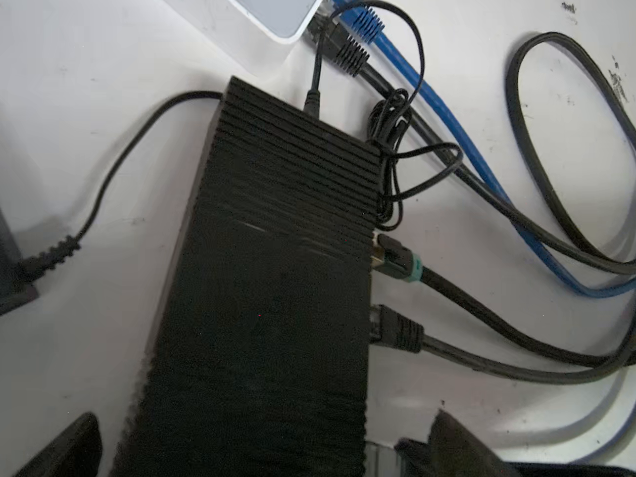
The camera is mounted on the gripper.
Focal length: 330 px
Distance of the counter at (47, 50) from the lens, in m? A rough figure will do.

0.10 metres.

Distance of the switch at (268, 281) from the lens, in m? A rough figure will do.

0.11 metres.

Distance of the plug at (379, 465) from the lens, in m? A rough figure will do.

0.11 metres.

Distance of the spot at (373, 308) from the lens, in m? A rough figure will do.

0.13 metres.

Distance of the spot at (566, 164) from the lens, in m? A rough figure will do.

0.29 metres.

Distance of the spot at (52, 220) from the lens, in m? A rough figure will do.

0.10 metres.

